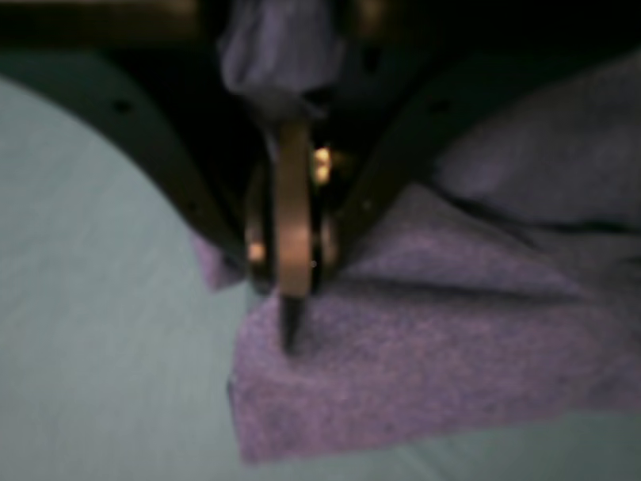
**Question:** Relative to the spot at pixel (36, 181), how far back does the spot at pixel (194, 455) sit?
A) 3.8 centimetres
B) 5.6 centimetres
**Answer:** A

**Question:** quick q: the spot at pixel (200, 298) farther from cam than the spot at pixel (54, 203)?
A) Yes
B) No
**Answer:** A

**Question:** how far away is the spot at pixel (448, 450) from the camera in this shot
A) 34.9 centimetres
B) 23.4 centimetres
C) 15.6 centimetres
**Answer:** B

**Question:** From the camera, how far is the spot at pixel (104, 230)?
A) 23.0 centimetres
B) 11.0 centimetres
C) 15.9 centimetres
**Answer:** C

